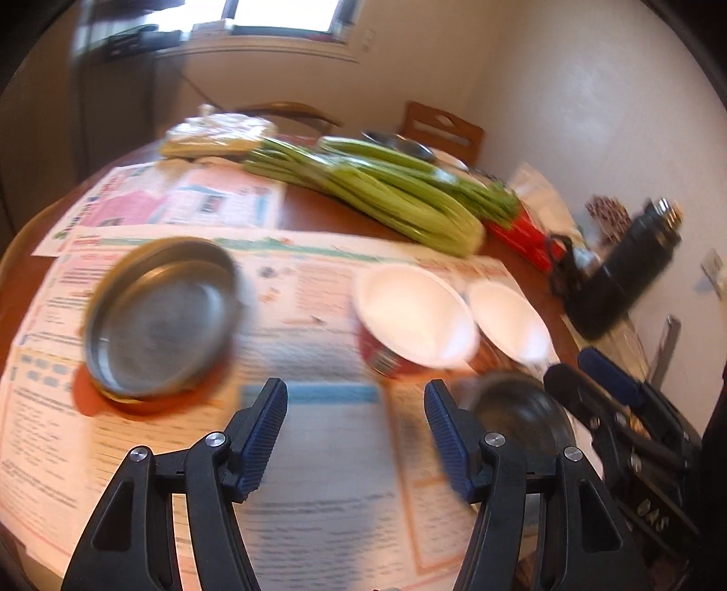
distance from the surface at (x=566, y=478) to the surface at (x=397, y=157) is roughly 50.7 cm
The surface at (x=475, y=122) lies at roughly 108.1 cm from the camera.
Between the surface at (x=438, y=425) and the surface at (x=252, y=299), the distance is 20.2 cm.
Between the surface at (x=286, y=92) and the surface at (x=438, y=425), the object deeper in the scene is the surface at (x=286, y=92).
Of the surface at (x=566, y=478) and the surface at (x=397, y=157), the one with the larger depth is the surface at (x=397, y=157).
